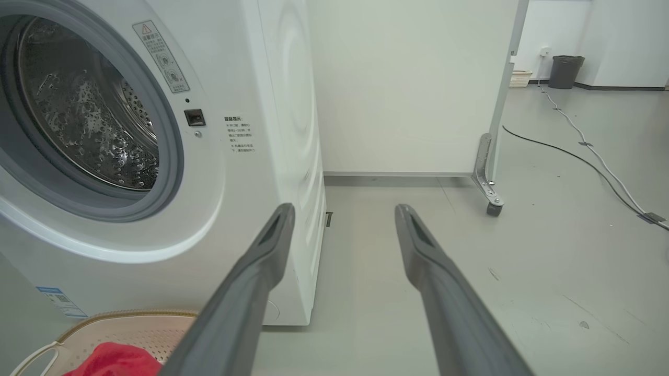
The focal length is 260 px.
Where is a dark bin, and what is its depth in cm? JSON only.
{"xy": [567, 64], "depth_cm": 221.8}
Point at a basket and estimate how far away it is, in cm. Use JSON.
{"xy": [147, 329], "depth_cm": 45.0}
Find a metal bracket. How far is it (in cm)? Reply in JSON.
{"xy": [479, 178], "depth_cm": 92.1}
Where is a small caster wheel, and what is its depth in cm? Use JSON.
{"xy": [493, 210], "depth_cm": 82.5}
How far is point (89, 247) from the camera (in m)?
0.442
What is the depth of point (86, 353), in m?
0.426
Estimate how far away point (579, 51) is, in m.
2.246
